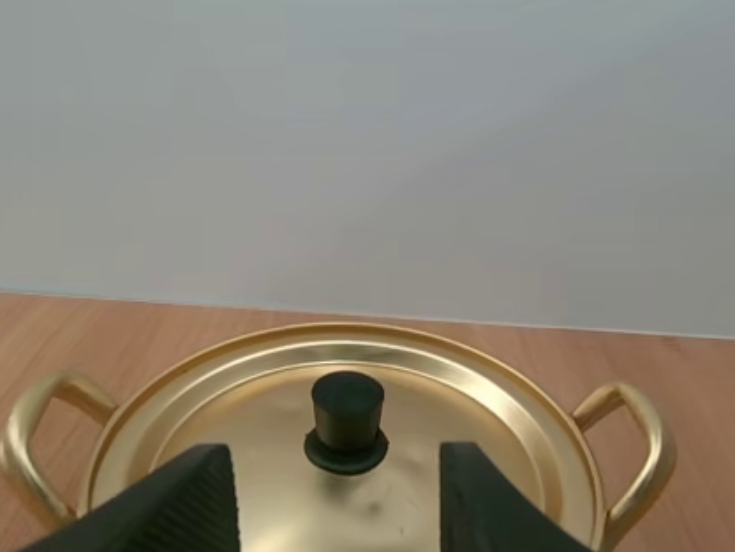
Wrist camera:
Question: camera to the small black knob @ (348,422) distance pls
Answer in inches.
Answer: about 8.4 in

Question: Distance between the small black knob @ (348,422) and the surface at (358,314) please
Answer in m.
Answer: about 0.235 m

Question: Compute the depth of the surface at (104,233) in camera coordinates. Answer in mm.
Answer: about 425 mm

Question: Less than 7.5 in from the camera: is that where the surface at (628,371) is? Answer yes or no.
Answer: no

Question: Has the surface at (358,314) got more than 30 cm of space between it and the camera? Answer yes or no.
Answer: yes

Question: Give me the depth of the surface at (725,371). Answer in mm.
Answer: about 408 mm

